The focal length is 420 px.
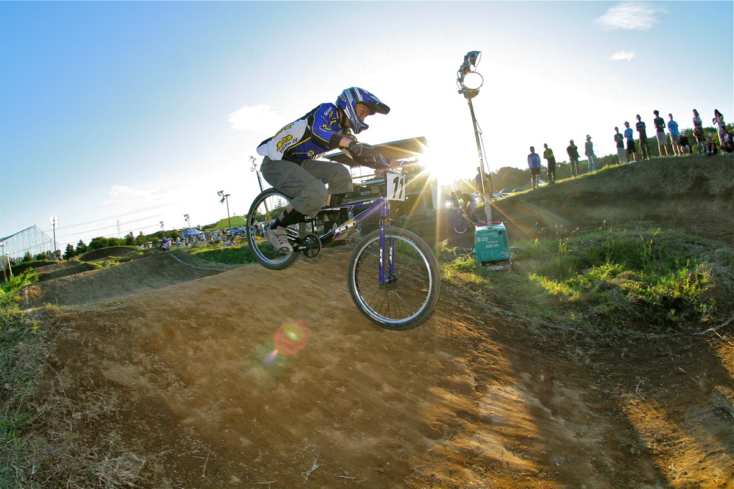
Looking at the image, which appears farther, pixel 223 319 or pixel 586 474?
pixel 223 319

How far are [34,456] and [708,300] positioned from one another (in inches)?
451

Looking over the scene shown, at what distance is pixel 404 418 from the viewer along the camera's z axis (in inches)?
177

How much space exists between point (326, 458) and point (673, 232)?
14552 millimetres

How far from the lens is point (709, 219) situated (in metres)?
17.0

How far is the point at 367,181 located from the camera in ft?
19.0

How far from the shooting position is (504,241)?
37.5 feet

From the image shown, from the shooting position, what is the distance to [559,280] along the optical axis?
11.7m

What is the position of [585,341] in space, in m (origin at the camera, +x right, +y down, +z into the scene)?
(4.24, 1.88, 8.11)

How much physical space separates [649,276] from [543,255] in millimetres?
3277

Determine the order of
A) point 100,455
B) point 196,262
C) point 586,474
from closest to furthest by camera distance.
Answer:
point 100,455 → point 586,474 → point 196,262

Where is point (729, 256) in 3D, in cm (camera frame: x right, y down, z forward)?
(964, 32, 1110)

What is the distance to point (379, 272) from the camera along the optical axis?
4789 mm

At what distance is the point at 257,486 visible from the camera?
3252 mm

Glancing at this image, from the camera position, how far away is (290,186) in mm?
5246

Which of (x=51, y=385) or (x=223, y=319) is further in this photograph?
(x=223, y=319)

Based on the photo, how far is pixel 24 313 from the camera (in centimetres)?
423

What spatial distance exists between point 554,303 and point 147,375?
8638mm

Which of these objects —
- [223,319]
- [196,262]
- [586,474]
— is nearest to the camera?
[586,474]

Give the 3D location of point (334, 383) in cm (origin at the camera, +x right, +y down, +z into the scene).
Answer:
(-36, 158, 473)

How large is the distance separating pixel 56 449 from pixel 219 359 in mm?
1680

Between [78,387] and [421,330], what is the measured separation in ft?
14.8
